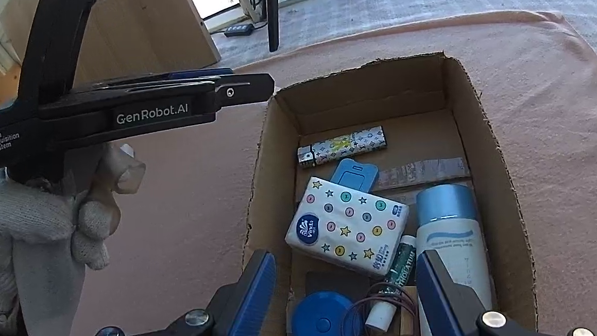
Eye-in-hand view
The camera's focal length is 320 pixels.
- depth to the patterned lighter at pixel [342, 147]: 28.3 centimetres.
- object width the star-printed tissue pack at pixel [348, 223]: 7.4 centimetres.
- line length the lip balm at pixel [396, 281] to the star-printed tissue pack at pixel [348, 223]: 5.1 centimetres.
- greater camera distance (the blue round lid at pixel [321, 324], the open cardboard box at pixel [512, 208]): The blue round lid.
